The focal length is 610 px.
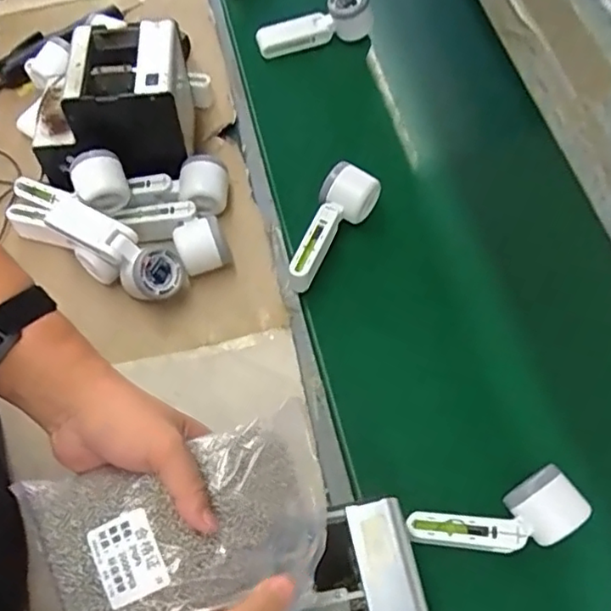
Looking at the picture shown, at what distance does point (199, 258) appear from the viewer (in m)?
0.719

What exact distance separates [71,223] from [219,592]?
51.9 cm

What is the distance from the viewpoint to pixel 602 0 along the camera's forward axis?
11.1 centimetres

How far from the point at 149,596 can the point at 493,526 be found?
0.329 m

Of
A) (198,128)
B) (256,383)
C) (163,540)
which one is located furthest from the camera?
(198,128)

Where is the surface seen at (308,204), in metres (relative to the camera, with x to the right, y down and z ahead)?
(0.004, -0.148, 0.912)

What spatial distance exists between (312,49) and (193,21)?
194 mm

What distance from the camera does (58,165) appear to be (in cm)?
77.1

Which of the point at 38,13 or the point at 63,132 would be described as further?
the point at 38,13

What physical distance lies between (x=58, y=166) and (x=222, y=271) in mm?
251

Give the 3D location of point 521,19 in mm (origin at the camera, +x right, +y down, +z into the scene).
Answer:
(46, -61, 137)

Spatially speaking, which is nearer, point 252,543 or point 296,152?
point 252,543

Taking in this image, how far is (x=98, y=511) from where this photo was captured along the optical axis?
0.384m

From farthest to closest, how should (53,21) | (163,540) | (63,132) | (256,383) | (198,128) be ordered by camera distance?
1. (53,21)
2. (198,128)
3. (63,132)
4. (256,383)
5. (163,540)

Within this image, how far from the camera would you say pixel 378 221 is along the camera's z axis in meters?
0.799

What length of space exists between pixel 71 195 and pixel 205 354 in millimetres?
259

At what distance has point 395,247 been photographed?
78.3 cm

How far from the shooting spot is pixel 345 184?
2.427ft

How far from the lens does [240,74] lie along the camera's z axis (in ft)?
3.094

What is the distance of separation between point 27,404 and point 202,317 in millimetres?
326

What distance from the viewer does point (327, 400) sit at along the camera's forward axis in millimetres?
660

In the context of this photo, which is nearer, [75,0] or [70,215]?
[70,215]

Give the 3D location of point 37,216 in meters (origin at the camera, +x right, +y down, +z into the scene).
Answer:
(-0.329, -0.109, 0.745)
